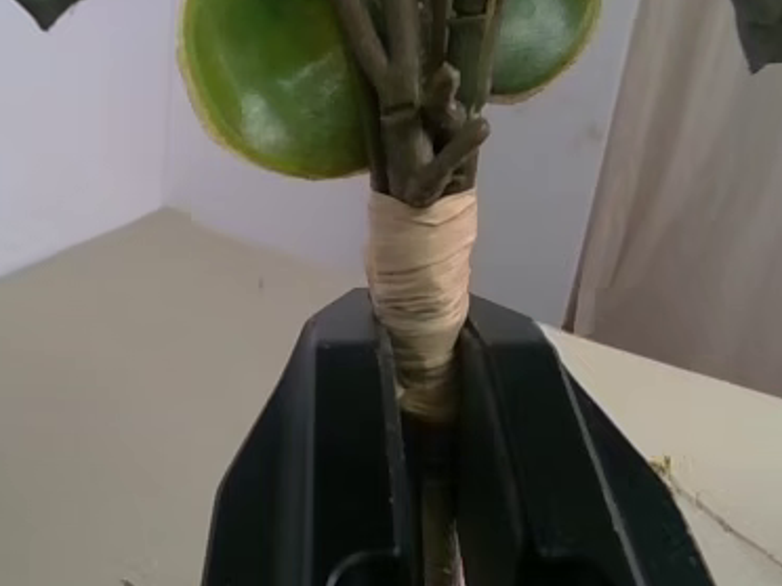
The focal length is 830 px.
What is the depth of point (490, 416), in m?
0.07
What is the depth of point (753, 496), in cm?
53.2
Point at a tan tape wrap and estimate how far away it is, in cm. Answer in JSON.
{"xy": [417, 244], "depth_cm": 8.2}
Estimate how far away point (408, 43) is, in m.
0.08
